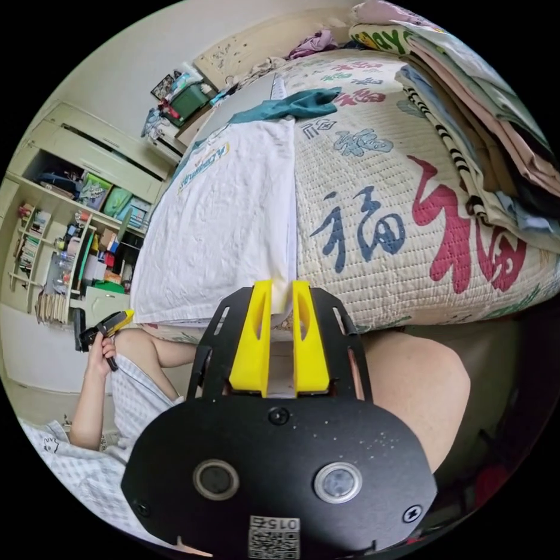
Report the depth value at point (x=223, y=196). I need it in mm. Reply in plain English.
The distance between the camera and point (x=223, y=196) comes out to 285 mm.
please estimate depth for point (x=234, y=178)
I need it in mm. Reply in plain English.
Point (x=234, y=178) lies at roughly 290 mm from the camera.
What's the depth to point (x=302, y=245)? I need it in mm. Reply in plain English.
Seen from the camera, point (x=302, y=245) lies at a depth of 203 mm.
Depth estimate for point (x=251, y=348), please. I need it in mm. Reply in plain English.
Point (x=251, y=348) has a depth from the camera of 72 mm.
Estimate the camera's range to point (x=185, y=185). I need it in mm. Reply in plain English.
The estimated depth of point (x=185, y=185) from the camera is 430 mm.
